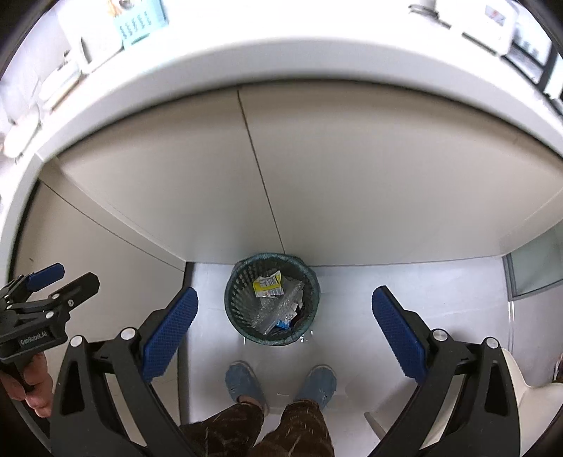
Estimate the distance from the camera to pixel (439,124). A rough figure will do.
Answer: 186mm
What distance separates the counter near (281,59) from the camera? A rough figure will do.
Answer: 135mm
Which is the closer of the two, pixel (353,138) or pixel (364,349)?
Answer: pixel (353,138)
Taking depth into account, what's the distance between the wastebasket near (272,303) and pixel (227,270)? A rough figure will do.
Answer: 295mm
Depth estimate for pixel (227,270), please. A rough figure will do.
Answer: 911mm
